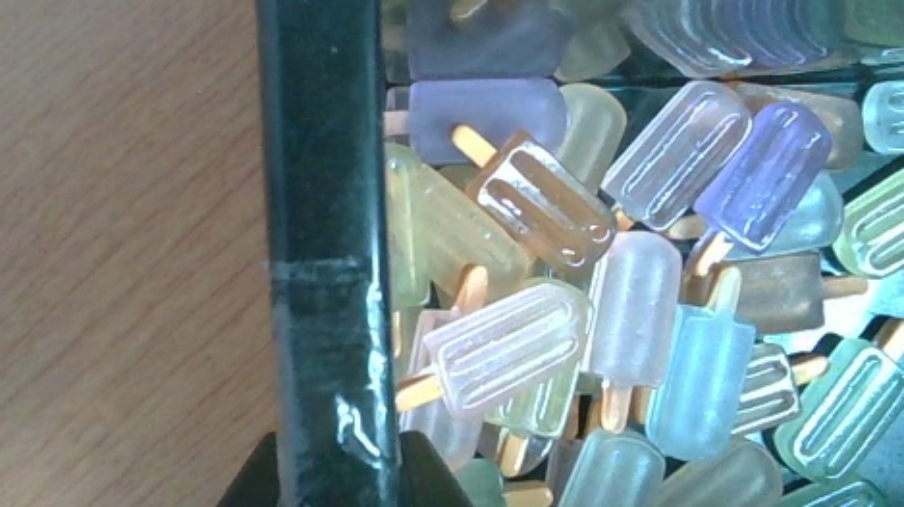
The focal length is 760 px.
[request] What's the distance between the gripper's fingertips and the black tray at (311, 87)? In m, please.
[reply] 0.057 m
